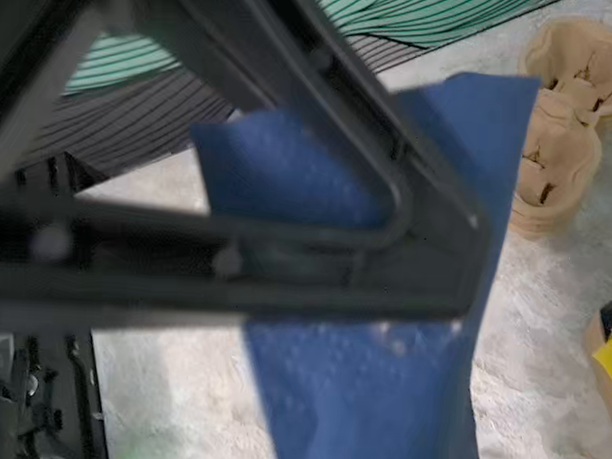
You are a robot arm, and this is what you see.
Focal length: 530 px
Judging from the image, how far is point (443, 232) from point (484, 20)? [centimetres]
approximately 63.6 cm

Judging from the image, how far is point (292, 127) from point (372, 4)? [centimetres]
approximately 53.8 cm

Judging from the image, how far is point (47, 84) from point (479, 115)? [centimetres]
approximately 5.7 cm

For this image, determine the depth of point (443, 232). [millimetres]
approximately 68 mm

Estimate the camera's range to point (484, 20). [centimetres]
approximately 61.8 cm

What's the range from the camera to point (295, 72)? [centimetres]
approximately 6.5 cm

